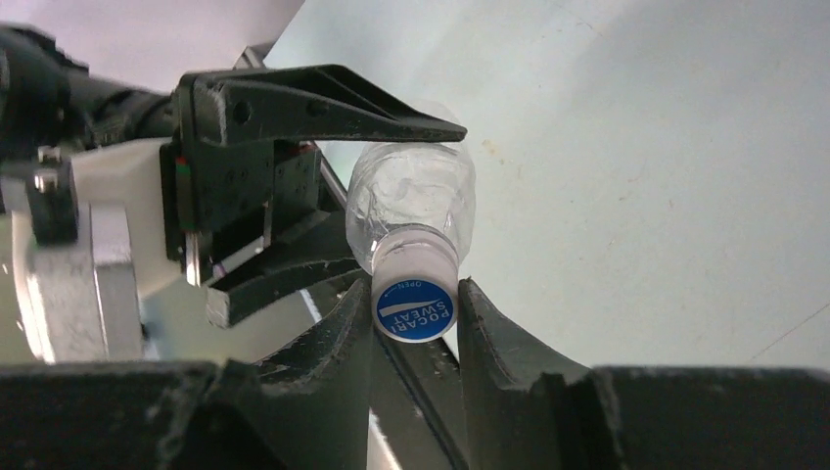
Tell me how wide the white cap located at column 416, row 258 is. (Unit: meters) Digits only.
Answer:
0.027
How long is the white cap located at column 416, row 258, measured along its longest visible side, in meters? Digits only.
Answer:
0.039
